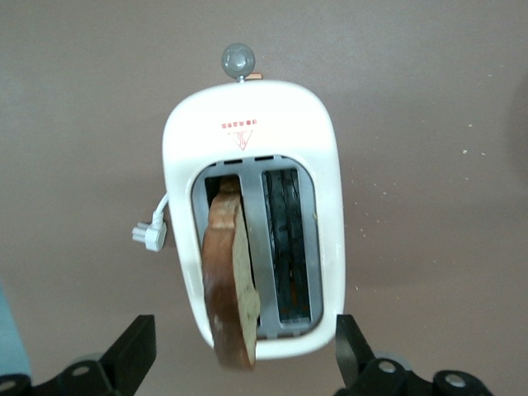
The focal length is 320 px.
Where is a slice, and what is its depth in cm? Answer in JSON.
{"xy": [232, 296], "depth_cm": 17.5}
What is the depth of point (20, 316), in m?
0.45
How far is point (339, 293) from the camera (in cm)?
24.6
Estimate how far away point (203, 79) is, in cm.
35.7
